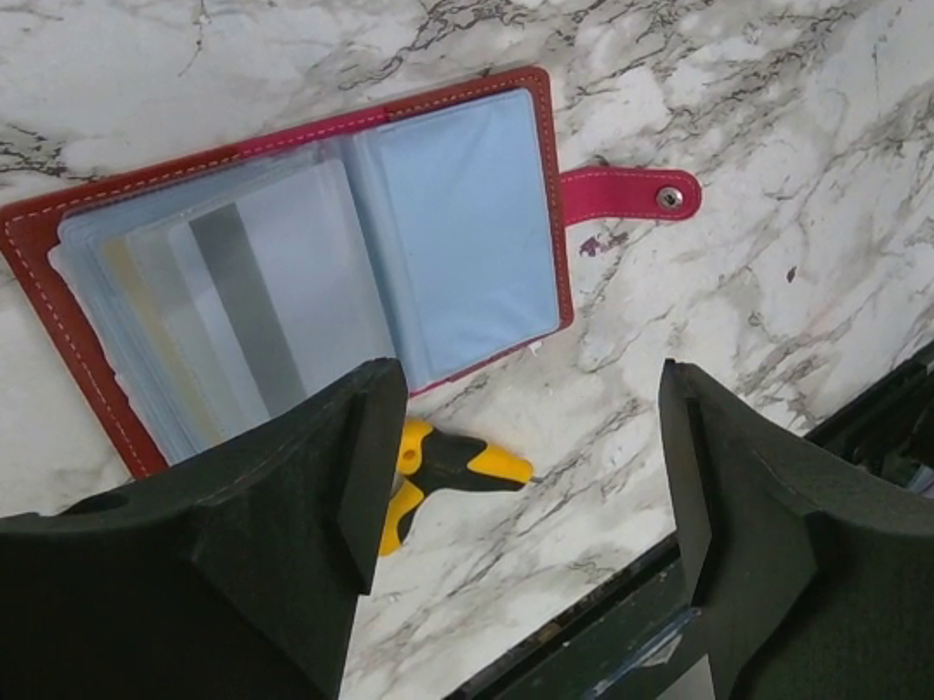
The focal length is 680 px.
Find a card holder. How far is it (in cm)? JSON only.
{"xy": [226, 278], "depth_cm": 17.7}
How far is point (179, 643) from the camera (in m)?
0.064
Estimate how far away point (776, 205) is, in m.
0.345
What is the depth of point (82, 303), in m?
0.169
